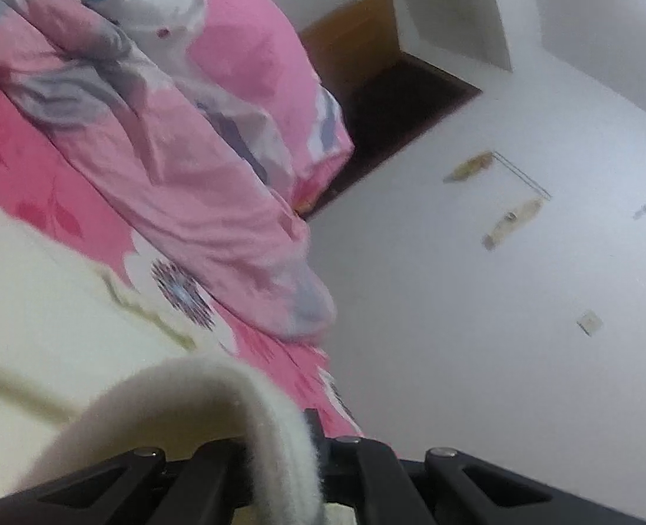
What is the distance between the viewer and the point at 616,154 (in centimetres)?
190.7

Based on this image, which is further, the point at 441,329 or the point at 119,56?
the point at 441,329

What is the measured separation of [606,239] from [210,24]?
1850mm

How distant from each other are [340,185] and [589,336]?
1578mm

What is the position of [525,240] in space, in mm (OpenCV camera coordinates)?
(949, -122, 1905)

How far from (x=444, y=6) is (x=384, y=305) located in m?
2.107

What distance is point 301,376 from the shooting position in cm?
92.1

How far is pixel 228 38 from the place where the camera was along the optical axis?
756mm

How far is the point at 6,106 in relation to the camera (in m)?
0.481

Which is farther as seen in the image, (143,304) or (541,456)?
(541,456)

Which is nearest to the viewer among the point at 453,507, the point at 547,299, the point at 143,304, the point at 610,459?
the point at 453,507

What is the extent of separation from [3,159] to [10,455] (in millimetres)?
381

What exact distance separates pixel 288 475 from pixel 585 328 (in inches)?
74.44

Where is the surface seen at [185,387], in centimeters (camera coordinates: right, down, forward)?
(-3.6, 3.2, 10.7)

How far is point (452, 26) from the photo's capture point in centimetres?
264.2

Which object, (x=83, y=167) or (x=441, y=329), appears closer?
(x=83, y=167)

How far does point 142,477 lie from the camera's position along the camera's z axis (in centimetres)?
7.4

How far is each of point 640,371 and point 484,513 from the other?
1.887 meters

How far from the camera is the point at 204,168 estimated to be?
2.506 feet

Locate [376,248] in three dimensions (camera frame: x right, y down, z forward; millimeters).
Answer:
(271, -71, 2214)

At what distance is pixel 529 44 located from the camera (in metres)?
2.372

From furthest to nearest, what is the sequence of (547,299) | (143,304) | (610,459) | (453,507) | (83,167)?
(547,299) → (610,459) → (83,167) → (143,304) → (453,507)

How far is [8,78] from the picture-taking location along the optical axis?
48.7 centimetres
